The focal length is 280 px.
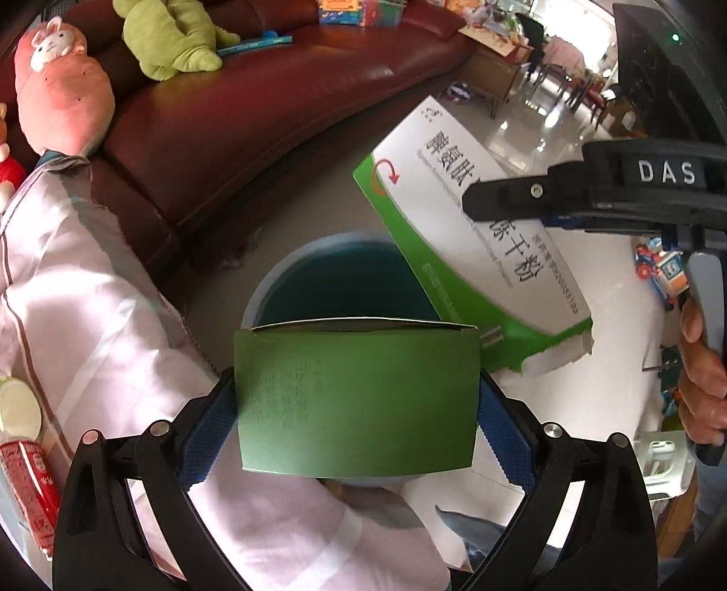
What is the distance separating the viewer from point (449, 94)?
131.1 cm

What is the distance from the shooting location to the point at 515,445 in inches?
2.65

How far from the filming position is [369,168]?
0.152 meters

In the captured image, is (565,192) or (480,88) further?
(480,88)

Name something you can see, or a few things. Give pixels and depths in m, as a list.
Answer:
- small dark-green carton (357,400): 0.094 m
- round blue plastic bin (291,282): 0.264 m

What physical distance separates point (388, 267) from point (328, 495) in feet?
0.756

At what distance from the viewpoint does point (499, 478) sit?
55.7cm

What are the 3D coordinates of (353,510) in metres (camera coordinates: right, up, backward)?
(-0.001, -0.140, -0.143)

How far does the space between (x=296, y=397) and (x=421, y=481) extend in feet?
2.087

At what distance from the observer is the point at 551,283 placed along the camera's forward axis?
3.80 inches

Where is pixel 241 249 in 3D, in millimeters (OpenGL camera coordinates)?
(-305, 125, -703)

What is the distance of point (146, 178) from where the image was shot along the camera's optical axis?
0.317 m

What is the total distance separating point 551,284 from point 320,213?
2.585 feet

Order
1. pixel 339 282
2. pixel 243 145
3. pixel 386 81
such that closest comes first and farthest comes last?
pixel 339 282 < pixel 243 145 < pixel 386 81

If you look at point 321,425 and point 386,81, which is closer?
point 321,425

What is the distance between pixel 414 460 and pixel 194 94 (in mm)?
646

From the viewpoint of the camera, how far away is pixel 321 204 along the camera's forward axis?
2.743ft

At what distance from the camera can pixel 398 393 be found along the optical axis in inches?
3.71
